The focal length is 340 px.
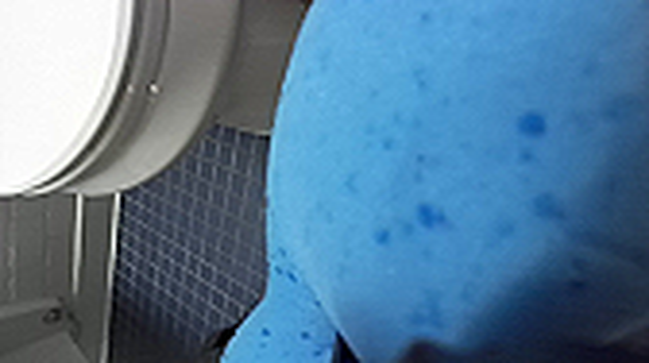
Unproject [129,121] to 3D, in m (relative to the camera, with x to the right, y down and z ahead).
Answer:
(-0.151, -0.051, 0.273)

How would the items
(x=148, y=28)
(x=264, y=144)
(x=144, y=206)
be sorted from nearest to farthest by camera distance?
(x=148, y=28), (x=264, y=144), (x=144, y=206)

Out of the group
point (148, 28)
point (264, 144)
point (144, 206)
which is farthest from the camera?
point (144, 206)

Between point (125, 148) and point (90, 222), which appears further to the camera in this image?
point (90, 222)

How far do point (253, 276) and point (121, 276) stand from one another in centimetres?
55.0

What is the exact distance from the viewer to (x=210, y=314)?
88.9cm

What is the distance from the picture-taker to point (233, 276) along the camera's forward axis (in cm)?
82.2

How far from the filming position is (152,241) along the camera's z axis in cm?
97.4

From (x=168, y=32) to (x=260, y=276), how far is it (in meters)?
0.607

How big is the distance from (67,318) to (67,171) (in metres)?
0.969

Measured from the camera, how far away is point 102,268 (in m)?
1.056

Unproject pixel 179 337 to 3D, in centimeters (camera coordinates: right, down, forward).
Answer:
(-39.1, 44.3, 96.9)

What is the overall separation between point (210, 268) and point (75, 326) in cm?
52.9

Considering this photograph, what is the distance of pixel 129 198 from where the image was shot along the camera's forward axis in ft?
3.274

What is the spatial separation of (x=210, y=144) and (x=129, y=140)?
1.702ft

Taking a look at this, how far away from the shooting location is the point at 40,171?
0.955 ft

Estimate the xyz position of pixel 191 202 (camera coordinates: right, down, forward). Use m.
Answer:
(-0.319, 0.047, 0.866)

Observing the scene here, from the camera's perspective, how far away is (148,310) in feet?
3.353

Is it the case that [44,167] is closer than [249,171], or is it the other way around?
[44,167]

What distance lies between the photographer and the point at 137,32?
0.238 meters

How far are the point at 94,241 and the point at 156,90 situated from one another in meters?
0.947

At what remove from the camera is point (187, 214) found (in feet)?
2.894
